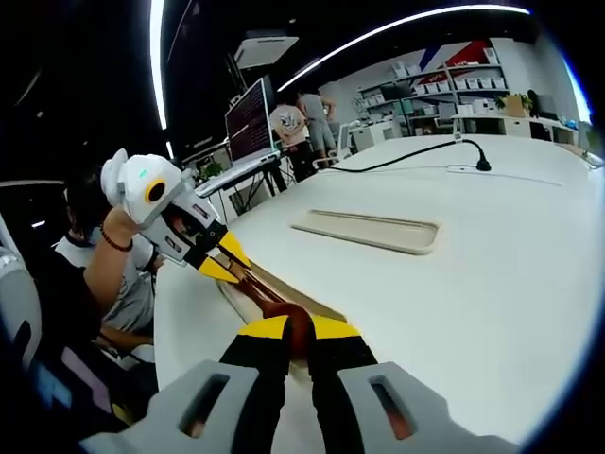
1. The lid @ (371, 230) is how far from the camera?
It's about 0.243 m away.
2. What's the camera depth reading for the surface at (167, 361)?
The depth is 0.141 m.
3. The surface at (345, 192) is how far from the camera?
It's about 0.403 m away.
